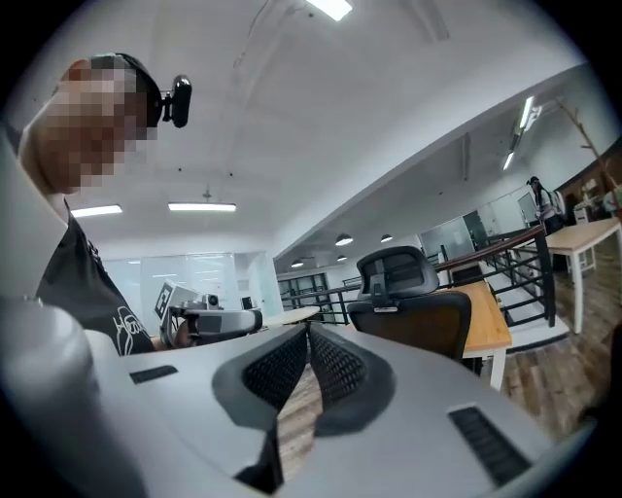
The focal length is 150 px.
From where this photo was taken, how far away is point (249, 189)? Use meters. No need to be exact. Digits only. 3.20
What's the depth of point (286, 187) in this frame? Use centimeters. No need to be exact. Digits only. 345
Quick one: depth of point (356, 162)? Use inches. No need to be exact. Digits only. 74
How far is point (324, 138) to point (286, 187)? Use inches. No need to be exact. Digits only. 58
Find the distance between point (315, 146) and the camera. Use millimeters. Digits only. 2546
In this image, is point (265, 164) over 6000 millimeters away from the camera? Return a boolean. False
